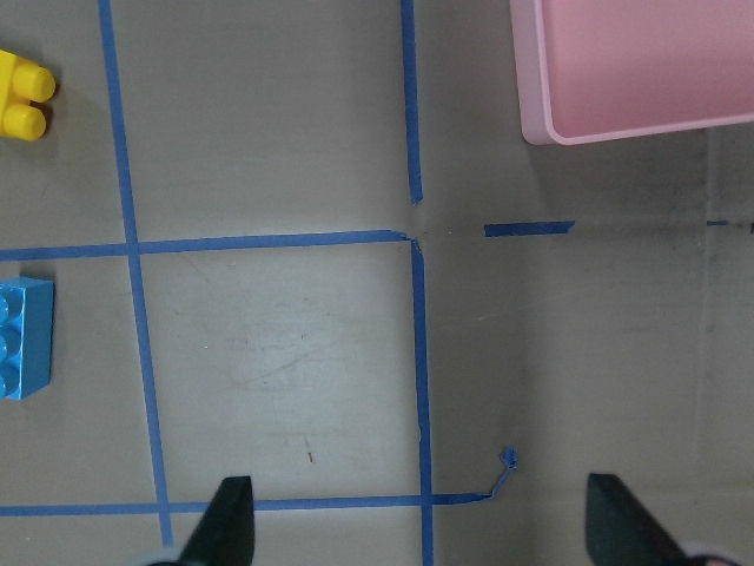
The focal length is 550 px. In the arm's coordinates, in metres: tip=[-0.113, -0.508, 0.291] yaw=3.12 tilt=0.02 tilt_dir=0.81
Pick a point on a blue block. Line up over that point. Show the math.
Blue block: at (25, 297)
Where the gripper would land: (402, 306)
Error right in the picture ≈ -0.300 m
Error up in the picture ≈ 0.018 m
Picture right, in the arm's axes = (cos(yaw), sin(yaw)) = (cos(3.12), sin(3.12)) = (-1.000, 0.022)
Picture up, in the arm's axes = (-sin(yaw), cos(yaw)) = (-0.022, -1.000)
Move = error right × picture right + error up × picture up = -0.300 × (-1.000, 0.022) + 0.018 × (-0.022, -1.000) = (0.300, -0.025) m
New position = tip + move = (-0.113, -0.508) + (0.300, -0.025) = (0.187, -0.533) m
Distance to move = √(0.300² + (-0.025)²) = 0.301 m
Lined up before the move (within 0.02 m)? 0.301 ≥ 0.02, so no
